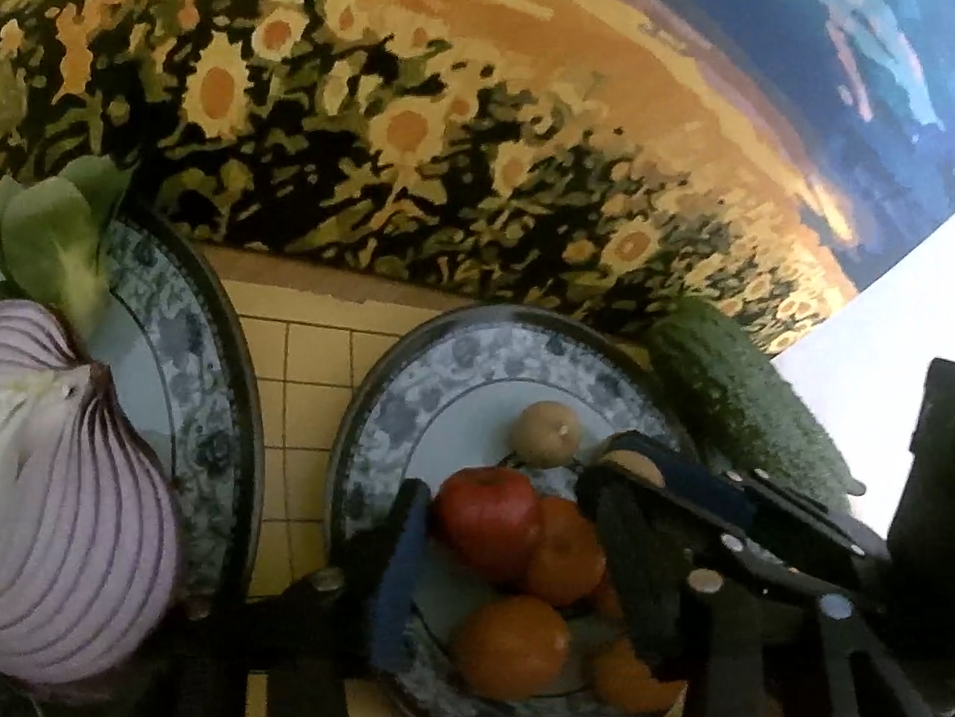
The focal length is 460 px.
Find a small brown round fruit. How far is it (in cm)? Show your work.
Pixel: (544, 437)
Edges: (509, 434), (581, 434)
Size in the image = 581 − 509 = 72 px
True size ≈ 2.6 cm
Distance from the camera = focal length × true size ÷ size in the image = 460 × 2.6 ÷ 72 = 16.6 cm
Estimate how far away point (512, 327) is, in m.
0.181
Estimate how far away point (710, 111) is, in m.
0.133
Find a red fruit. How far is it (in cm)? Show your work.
Pixel: (486, 510)
Edges: (444, 534), (540, 515)
Size in the image = √((540 − 444)² + (534 − 515)²) = 98 px
True size ≈ 2.7 cm
Distance from the camera = focal length × true size ÷ size in the image = 460 × 2.7 ÷ 98 = 12.7 cm
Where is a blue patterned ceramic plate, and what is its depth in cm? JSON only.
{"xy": [437, 406], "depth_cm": 15.7}
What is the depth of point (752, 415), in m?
0.200
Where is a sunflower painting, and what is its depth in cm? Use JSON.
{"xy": [420, 78], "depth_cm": 10.9}
